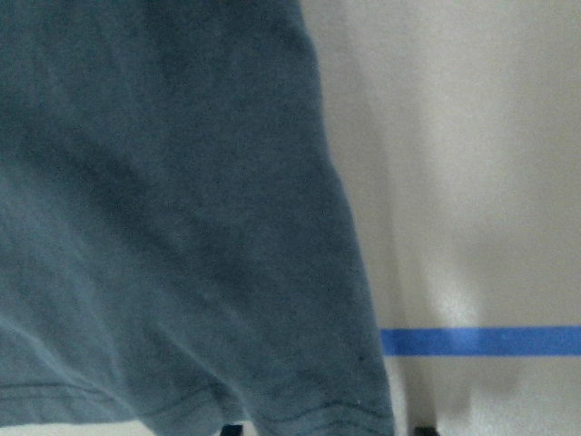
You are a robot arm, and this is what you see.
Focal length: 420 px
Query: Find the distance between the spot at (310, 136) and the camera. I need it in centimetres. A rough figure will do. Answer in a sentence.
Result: From the lens, the spot at (310, 136) is about 13 cm away.
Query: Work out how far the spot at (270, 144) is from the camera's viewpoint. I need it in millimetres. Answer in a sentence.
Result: Seen from the camera, the spot at (270, 144) lies at a depth of 129 mm.
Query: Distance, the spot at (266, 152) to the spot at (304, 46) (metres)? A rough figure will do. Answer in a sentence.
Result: The vector from the spot at (266, 152) to the spot at (304, 46) has a length of 0.03 m.
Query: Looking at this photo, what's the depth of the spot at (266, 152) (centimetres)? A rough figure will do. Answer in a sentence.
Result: Along the camera's viewing axis, the spot at (266, 152) is 13 cm out.
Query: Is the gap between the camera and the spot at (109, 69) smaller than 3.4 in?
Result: No
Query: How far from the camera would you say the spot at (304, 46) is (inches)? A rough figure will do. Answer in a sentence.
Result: Relative to the camera, the spot at (304, 46) sits at a depth of 5 in.
